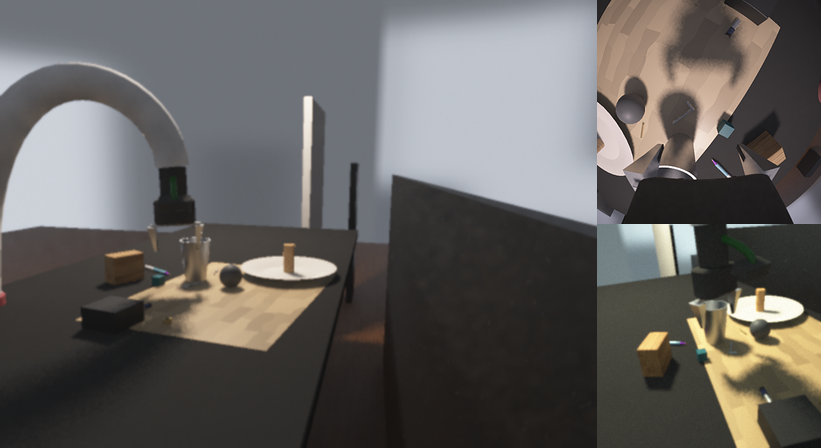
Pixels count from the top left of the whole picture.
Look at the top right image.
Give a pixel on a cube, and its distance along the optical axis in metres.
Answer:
[724, 128], 0.201 metres

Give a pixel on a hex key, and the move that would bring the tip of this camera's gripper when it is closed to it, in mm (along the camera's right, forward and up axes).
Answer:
[685,113], offset (-34, 73, 39)

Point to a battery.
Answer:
(732, 28)

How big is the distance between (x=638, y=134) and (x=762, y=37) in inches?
13.12

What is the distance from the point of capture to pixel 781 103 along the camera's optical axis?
0.221m

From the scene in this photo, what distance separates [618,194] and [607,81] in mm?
562

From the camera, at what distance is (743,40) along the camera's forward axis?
17.3 centimetres

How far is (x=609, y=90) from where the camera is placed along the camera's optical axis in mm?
175

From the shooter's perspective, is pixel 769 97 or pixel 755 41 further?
pixel 769 97

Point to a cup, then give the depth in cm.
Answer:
[678,158], 14.0 cm

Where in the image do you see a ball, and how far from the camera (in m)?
(630, 108), 0.145 m

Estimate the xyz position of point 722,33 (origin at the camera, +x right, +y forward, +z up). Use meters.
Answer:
(0.029, 0.166, 0.139)

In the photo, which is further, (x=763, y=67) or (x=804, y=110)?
(x=804, y=110)

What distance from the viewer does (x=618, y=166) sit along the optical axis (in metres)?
0.234

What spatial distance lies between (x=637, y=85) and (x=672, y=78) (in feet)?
0.239

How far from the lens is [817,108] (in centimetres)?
24.1

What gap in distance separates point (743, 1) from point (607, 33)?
283 mm

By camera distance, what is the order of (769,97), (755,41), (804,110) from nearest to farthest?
(755,41) < (769,97) < (804,110)

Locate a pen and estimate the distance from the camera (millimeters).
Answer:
(721, 169), 257 millimeters

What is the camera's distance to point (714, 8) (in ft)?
0.481

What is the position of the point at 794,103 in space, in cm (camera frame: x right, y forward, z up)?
(21.7, 22.5, 2.2)

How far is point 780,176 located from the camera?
0.322 m

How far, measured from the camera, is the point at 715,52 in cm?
17.7
